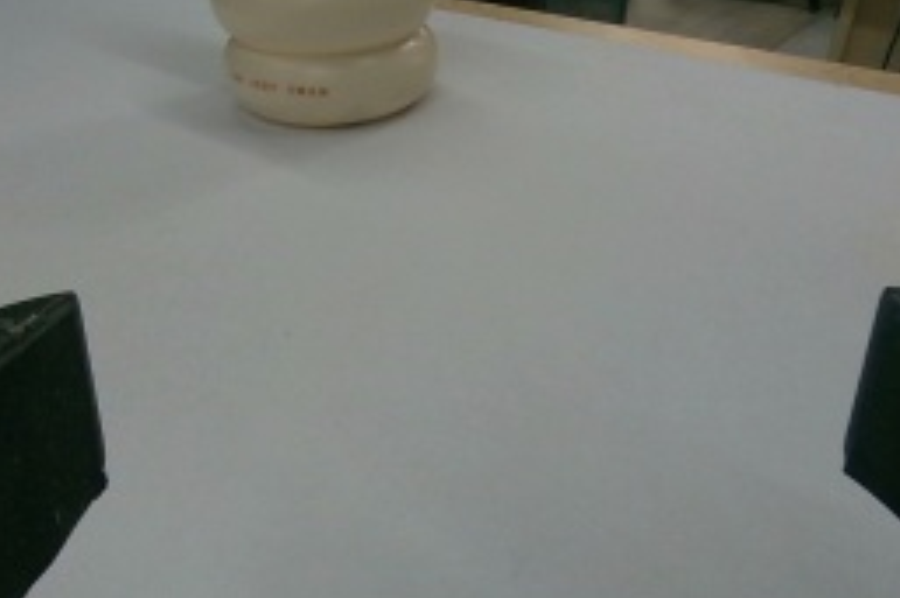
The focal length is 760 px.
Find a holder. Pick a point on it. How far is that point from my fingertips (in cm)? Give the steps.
Where the fingertips would meet: at (478, 376), depth ~ 11.2 cm
Holder: at (323, 15), depth ~ 31.2 cm
Ahead = object depth - fingertip depth = 31.2 - 11.2 = 20.0 cm
Right of the fingertips ~ -4.8 cm
Down from the fingertips ~ -13.7 cm
Straight-line distance = sqrt(ahead**2 + right**2 + down**2) = sqrt(20.0**2 + (-4.8)**2 + (-13.7)**2) = 24.7 cm
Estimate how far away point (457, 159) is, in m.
0.318
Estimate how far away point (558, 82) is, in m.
0.389
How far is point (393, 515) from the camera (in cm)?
17.1
